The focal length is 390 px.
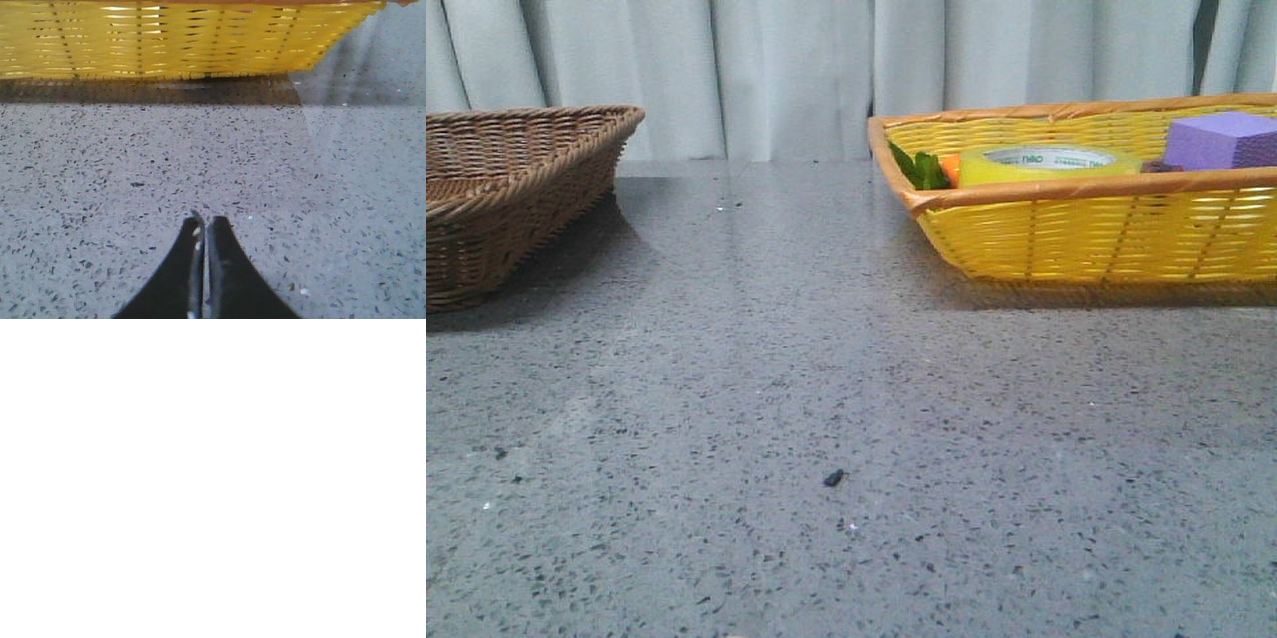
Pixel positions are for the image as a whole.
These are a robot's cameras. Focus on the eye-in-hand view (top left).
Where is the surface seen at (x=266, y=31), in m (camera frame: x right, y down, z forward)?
(0.029, -0.069, 0.212)

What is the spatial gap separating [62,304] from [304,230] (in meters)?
0.102

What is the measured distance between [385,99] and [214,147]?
0.131 meters

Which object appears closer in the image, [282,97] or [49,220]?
[49,220]

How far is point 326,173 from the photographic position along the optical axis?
0.208 m

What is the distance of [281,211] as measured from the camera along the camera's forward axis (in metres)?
0.185

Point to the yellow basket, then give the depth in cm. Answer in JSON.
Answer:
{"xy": [163, 33], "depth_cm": 21.0}

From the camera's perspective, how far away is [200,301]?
80 millimetres

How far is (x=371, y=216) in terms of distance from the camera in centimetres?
18.7

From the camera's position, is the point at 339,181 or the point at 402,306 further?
the point at 339,181

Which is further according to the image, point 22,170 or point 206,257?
point 22,170

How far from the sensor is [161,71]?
0.242 metres

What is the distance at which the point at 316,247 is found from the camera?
172 mm

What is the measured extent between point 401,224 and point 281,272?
0.212 ft

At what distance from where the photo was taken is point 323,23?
0.686 ft

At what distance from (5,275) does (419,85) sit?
0.924 feet

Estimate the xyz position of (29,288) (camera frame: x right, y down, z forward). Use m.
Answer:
(-0.068, 0.047, 0.149)

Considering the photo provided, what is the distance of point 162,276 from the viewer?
83 mm
